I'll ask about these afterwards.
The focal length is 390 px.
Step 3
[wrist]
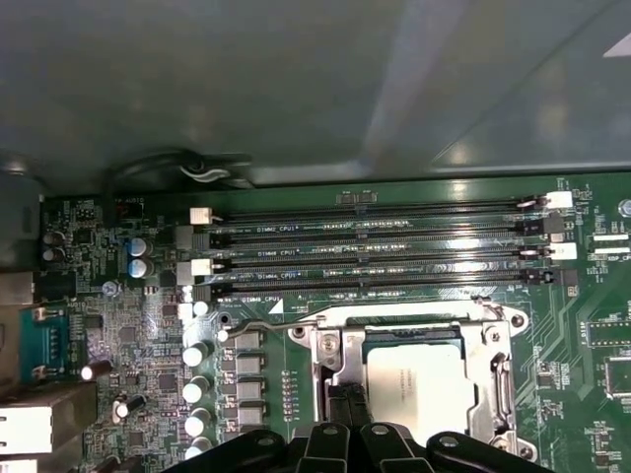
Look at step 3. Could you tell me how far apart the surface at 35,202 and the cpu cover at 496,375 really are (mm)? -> 189 millimeters.
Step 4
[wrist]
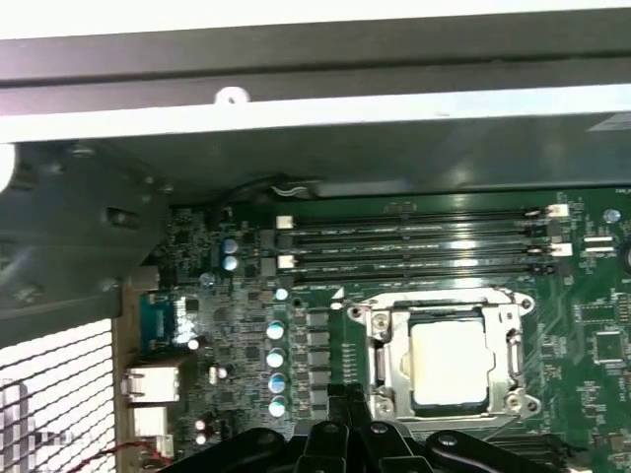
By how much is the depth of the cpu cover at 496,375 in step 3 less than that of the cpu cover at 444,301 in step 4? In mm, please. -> 53 millimeters.
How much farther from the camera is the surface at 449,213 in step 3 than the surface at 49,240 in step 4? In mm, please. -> 64 millimeters.
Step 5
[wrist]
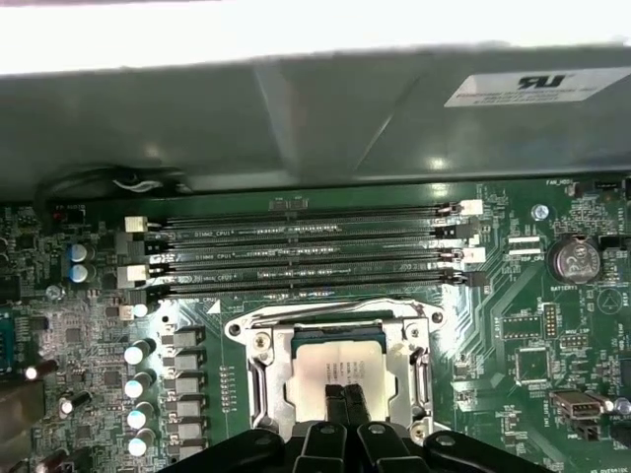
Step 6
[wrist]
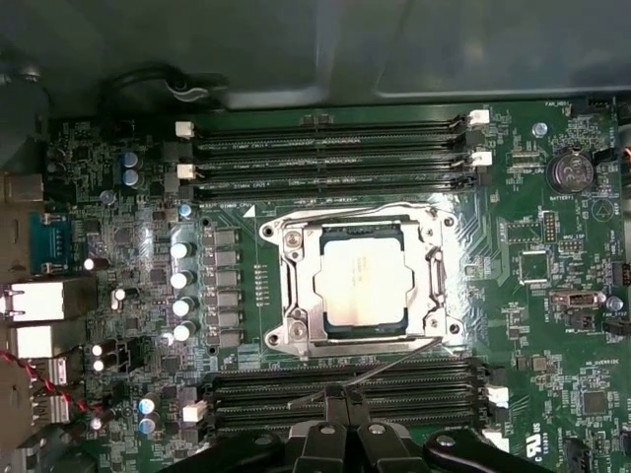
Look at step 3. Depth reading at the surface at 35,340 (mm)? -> 162 millimeters.
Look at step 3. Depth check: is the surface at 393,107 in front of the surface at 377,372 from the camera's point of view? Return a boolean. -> True
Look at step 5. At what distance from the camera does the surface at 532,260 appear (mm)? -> 184 millimeters.
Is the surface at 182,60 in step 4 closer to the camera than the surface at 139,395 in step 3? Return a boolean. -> True
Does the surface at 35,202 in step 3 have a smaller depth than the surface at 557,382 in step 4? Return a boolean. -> True
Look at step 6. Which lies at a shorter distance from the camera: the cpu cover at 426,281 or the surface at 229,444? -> The surface at 229,444.
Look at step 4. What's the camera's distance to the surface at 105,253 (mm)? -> 134 millimeters.
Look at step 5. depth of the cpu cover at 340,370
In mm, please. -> 173 millimeters.
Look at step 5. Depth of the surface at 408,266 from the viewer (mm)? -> 181 millimeters.
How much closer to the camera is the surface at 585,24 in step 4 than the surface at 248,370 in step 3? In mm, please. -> 93 millimeters.
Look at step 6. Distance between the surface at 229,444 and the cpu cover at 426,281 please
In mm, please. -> 132 millimeters.
